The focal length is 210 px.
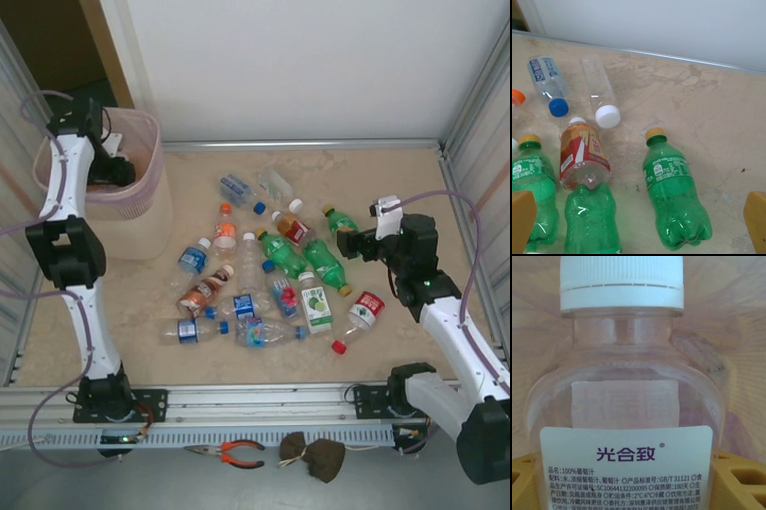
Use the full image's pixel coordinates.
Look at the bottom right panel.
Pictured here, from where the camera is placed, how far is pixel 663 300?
0.065m

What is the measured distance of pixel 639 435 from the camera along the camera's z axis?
0.199 ft

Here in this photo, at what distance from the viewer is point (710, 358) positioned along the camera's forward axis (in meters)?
0.231

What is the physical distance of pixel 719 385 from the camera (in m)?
0.237

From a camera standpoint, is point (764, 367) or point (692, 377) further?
point (764, 367)

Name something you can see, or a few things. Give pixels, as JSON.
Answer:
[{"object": "clear bottle", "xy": [622, 388]}]

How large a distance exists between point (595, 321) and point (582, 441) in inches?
1.49

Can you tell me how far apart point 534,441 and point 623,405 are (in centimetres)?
3.2

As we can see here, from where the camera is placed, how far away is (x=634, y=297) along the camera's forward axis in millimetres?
62

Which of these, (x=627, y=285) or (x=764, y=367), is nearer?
(x=627, y=285)

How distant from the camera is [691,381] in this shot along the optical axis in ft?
0.213

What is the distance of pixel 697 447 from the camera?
0.063m

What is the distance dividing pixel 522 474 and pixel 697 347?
200mm

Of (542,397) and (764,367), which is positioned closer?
(542,397)

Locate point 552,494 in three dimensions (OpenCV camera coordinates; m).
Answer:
(-0.025, 0.033, 0.059)

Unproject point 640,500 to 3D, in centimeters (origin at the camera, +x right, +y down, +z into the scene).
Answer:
(0.1, 3.5, 6.1)

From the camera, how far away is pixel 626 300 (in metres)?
0.061
